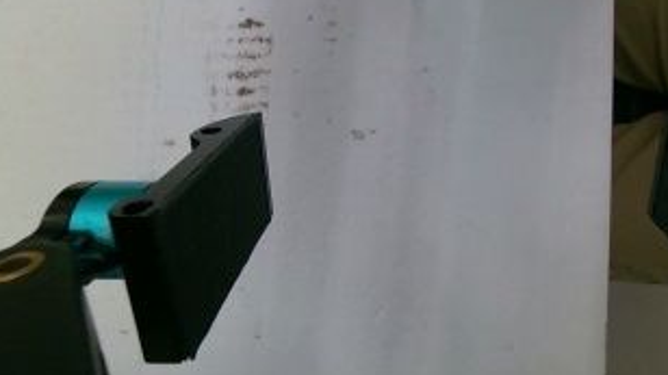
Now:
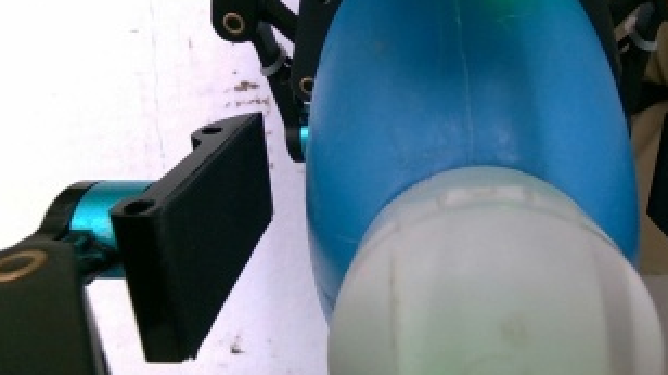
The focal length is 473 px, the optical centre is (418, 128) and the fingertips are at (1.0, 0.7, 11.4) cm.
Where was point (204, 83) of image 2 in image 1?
[209, 18]
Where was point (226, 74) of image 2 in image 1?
[232, 11]
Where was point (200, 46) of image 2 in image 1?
out of view
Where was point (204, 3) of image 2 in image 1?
out of view
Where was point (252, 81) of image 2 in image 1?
[257, 19]
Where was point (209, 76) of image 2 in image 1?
[214, 12]
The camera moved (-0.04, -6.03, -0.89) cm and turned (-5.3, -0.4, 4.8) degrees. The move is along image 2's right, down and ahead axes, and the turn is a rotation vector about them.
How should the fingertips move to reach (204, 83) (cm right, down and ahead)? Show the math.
Match in image 1: (209, 18)
Lens distortion: small
Without the rotation = (209, 18) rotated by (5.3, 0.4, -4.8) degrees = (197, -10)
Shift in y = -10 - 83 = -93 px
Pixels from centre = -10 - 128 = -138 px
Depth = (focal length * move down - pixels from centre * move ahead) / shift = (473 * (-6.03) - (-138) * (-0.89)) / (-93) = (-2852.19 - 122.82) / (-93) = -2975.01 / (-93) = 32.0 cm
Right of the camera = (x - centre x) * depth / focal length = (204 - 418) * 32.0 / 473 = -14.5 cm
Down from the camera = (y - centre y) * depth / focal length = (83 - 128) * 32.0 / 473 = -3.0 cm
Offset = (right, down, depth) - fingertips = (-14.5, -3.0, 32.0) - (1.0, 0.7, 11.4) = (-15.5, -3.7, 20.6) cm
If I closed now, would that point be between the fingertips? no
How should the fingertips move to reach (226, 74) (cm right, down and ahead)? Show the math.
Match in image 1: (232, 11)
Lens distortion: small
Without the rotation = (232, 11) rotated by (5.3, 0.4, -4.8) degrees = (220, -20)
Shift in y = -20 - 74 = -94 px
Pixels from centre = -20 - 128 = -148 px
Depth = (focal length * move down - pixels from centre * move ahead) / shift = (473 * (-6.03) - (-148) * (-0.89)) / (-94) = (-2852.19 - 131.72) / (-94) = -2983.91 / (-94) = 31.7 cm
Right of the camera = (x - centre x) * depth / focal length = (226 - 418) * 31.7 / 473 = -12.9 cm
Down from the camera = (y - centre y) * depth / focal length = (74 - 128) * 31.7 / 473 = -3.6 cm
Offset = (right, down, depth) - fingertips = (-12.9, -3.6, 31.7) - (1.0, 0.7, 11.4) = (-13.9, -4.3, 20.3) cm
If I closed now, would that point be between the fingertips? no
